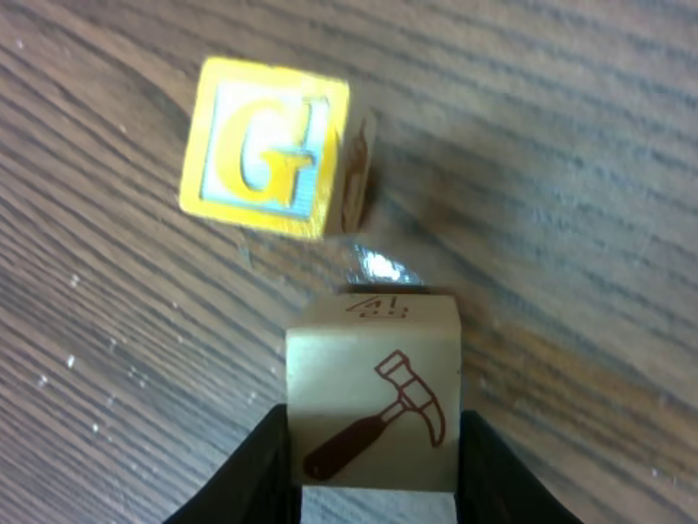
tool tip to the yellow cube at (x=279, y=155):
0.06 metres
